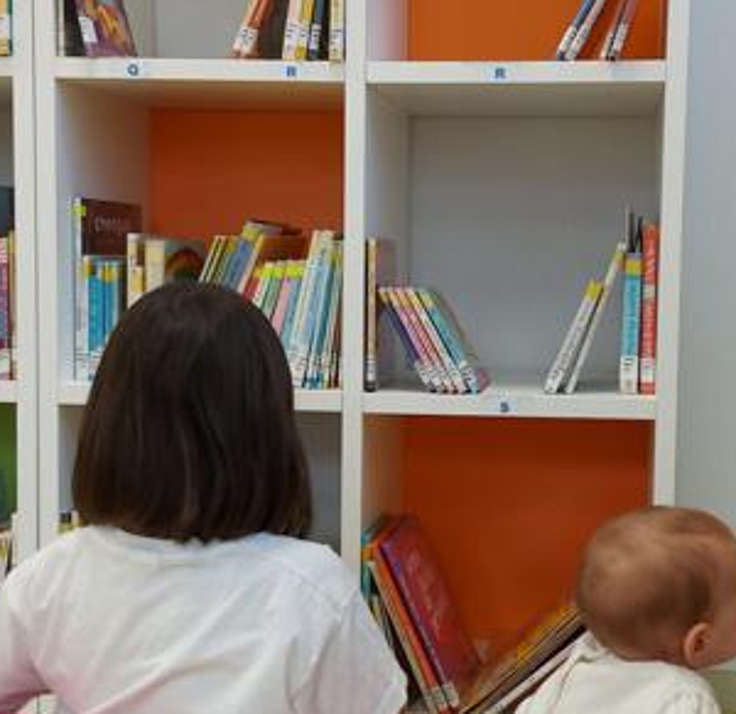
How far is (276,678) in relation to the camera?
1737 mm

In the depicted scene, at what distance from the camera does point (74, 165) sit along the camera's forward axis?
281cm

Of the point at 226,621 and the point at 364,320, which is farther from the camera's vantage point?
the point at 364,320

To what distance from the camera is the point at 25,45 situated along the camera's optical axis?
8.94 ft

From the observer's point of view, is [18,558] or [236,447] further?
[18,558]

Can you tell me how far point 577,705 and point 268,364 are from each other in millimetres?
512

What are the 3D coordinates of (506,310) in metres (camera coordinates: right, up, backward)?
(0.27, 0.09, -3.14)

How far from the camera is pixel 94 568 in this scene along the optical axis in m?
1.83

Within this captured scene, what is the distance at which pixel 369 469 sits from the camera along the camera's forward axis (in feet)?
9.01

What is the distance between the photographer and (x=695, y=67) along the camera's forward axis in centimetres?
307

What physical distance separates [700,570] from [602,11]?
1.15m

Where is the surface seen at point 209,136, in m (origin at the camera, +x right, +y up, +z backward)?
(-0.31, 0.43, -3.21)

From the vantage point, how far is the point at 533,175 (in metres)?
3.12

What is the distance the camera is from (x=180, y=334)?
1.78 meters

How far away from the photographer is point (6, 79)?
2.79 metres

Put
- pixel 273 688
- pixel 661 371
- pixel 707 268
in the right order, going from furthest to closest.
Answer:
pixel 707 268 → pixel 661 371 → pixel 273 688

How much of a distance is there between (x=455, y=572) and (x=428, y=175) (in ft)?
2.60

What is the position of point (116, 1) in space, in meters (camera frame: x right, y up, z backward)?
(-0.43, 0.61, -2.86)

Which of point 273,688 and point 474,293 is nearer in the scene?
point 273,688

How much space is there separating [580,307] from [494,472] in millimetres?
471

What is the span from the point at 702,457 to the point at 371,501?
0.74 m

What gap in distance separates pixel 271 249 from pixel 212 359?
3.42ft

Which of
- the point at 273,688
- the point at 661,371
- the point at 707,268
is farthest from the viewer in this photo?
the point at 707,268
